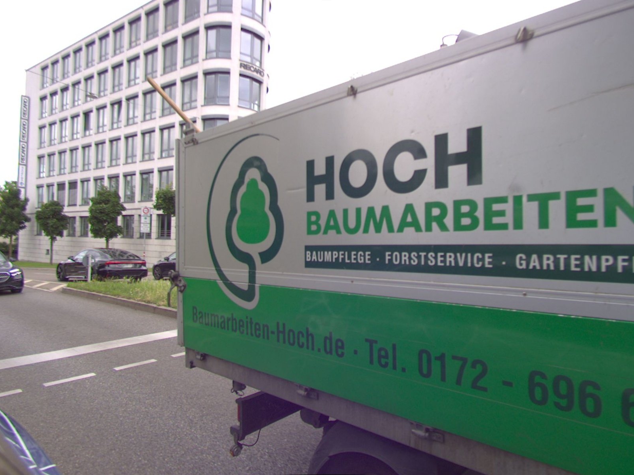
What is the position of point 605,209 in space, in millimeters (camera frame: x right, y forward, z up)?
(763, 1022, 73)

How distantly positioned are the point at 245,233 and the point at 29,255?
57.0m

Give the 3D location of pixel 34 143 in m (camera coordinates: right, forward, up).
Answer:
(-33.91, 48.56, 10.98)

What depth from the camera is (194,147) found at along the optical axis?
2064 mm

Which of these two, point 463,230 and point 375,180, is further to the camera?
point 375,180

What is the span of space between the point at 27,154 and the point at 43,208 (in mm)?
8322

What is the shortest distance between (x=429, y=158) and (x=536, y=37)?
1.45 ft

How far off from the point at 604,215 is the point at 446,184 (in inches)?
17.0

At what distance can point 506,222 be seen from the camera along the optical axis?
116 cm

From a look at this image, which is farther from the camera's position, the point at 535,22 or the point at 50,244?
the point at 50,244

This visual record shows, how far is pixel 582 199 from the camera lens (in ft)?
3.66

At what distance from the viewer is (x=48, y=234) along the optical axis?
128ft

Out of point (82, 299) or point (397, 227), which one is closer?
point (397, 227)

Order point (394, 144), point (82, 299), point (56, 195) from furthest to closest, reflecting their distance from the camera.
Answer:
point (56, 195)
point (82, 299)
point (394, 144)

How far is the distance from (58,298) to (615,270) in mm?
13357

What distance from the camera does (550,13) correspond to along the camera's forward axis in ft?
3.61

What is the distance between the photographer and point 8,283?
13422 millimetres

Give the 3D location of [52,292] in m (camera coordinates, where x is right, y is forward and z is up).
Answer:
(-8.51, 13.01, -1.73)

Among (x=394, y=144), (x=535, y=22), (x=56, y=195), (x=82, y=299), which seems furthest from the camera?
(x=56, y=195)

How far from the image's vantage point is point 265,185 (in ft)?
6.22

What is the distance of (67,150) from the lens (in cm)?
4318

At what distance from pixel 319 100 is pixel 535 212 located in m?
0.90

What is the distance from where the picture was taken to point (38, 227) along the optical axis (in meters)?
47.7
